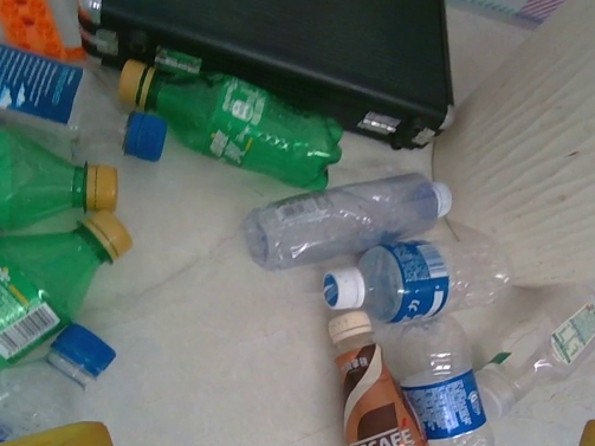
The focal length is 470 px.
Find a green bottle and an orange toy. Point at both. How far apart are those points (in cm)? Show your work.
Green bottle: at (222, 116), depth: about 31.8 cm
Orange toy: at (23, 8), depth: about 31.5 cm
Difference in the image plane: about 15.5 cm
Depth difference = 31.8 - 31.5 = 0.3 cm
Straight-line distance = sqrt(difference in the image plane^2 + depth difference^2) = sqrt(15.5^2 + 0.3^2) = 15.5 cm
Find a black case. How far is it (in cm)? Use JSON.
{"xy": [354, 53], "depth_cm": 37.5}
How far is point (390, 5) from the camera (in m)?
0.408
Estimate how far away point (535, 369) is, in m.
0.395
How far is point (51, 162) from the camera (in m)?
0.271
